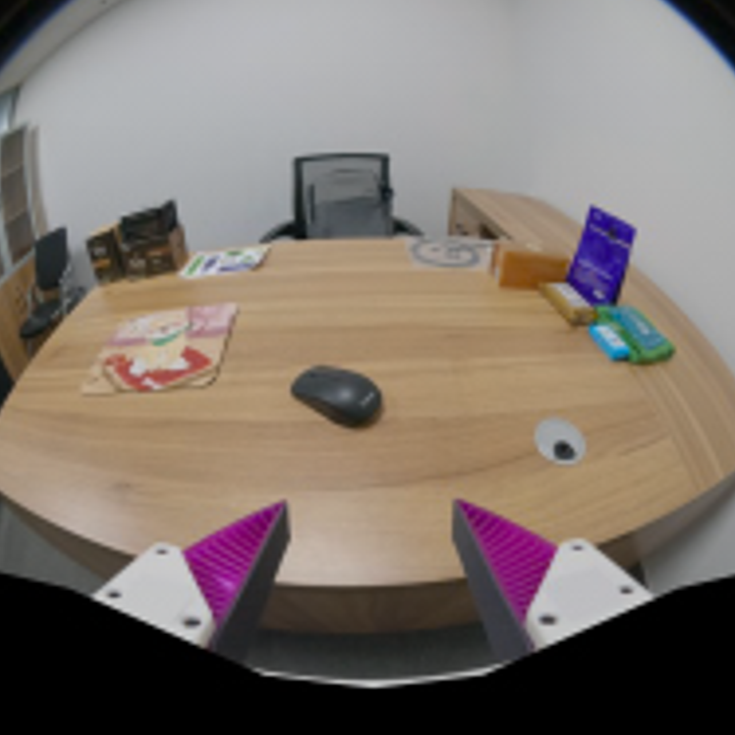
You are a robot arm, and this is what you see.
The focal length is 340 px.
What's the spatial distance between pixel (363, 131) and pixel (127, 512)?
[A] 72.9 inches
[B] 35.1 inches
A

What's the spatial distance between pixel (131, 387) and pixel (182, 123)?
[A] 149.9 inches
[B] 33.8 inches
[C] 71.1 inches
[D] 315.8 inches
C

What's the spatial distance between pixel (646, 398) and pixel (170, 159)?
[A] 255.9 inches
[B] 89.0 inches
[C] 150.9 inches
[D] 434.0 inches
B

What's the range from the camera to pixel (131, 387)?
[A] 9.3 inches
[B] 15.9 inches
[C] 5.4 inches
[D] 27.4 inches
B

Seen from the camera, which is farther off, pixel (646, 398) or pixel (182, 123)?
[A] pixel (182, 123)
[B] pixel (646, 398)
A

